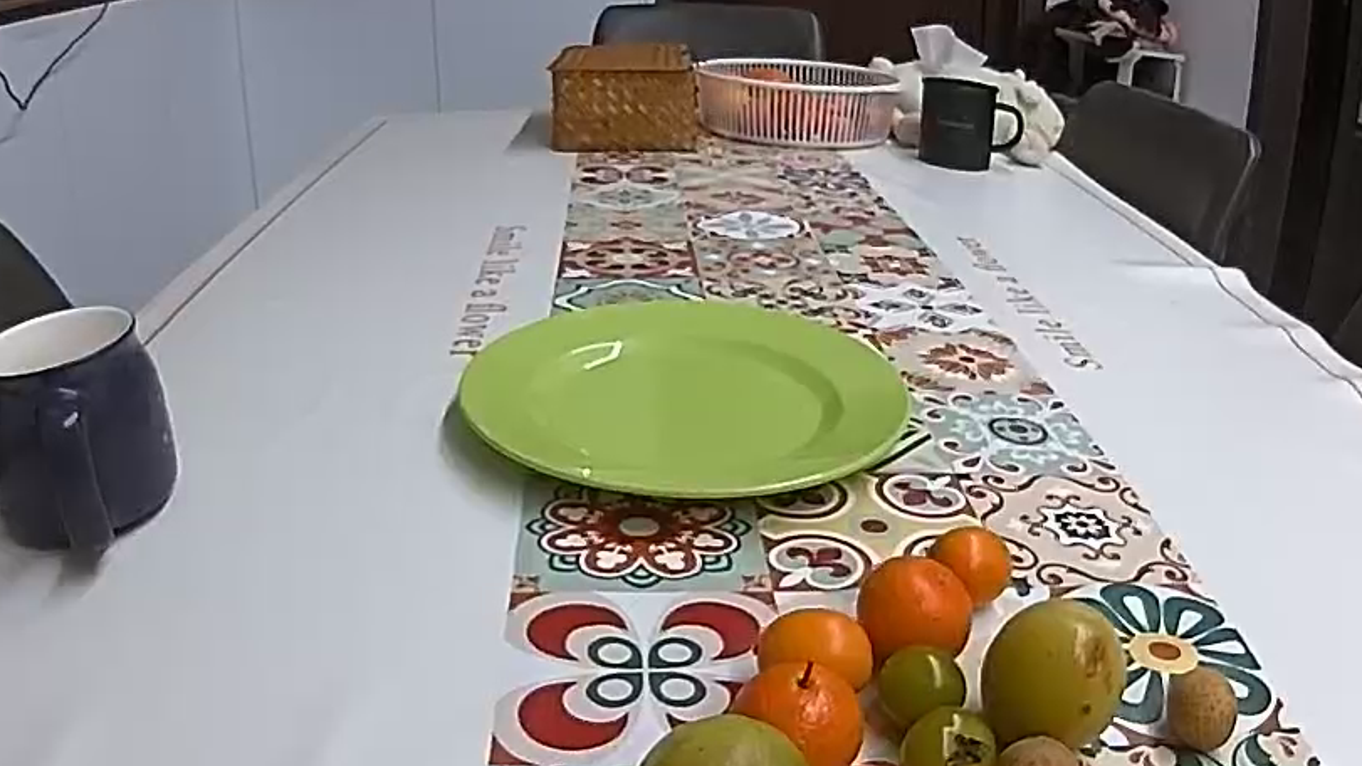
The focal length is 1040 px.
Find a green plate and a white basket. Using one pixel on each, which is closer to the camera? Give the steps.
Green plate: pixel (632, 397), depth ~ 51.6 cm
White basket: pixel (753, 101), depth ~ 108.2 cm
Compare the depths: 51.6 < 108.2
Answer: green plate
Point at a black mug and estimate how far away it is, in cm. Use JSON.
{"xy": [959, 108], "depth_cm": 99.2}
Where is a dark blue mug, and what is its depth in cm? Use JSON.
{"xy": [73, 427], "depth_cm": 37.6}
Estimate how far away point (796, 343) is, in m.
0.546
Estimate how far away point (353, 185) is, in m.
0.976
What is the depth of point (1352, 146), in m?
1.566
